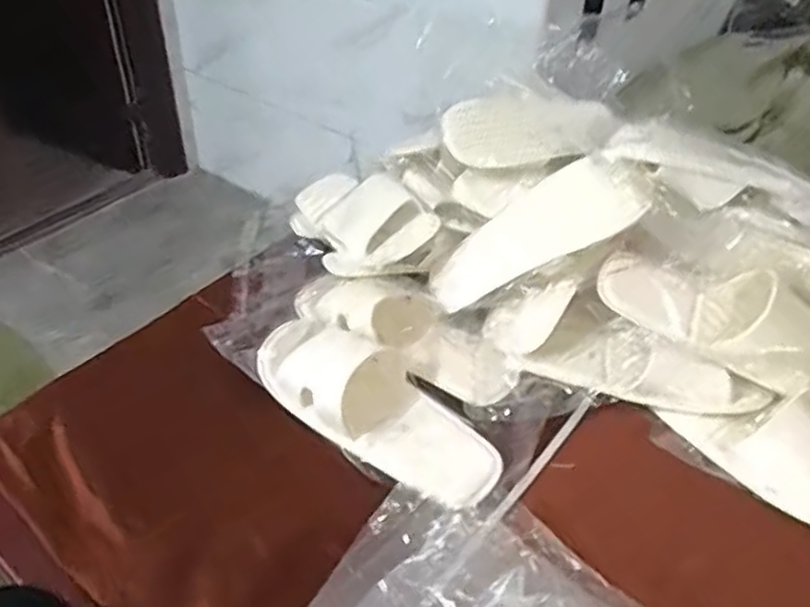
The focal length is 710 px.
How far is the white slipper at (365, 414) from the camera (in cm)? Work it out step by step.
Edge pixels: (270, 332), (494, 489)
Real size parallel to the image plane ≈ 27.6 cm
Size in the image = sqrt((494 - 270)^2 + (489 - 332)^2) = 274 px
Distance from the camera = focal length * real size / size in the image = 710 * 27.6 / 274 = 71.5 cm
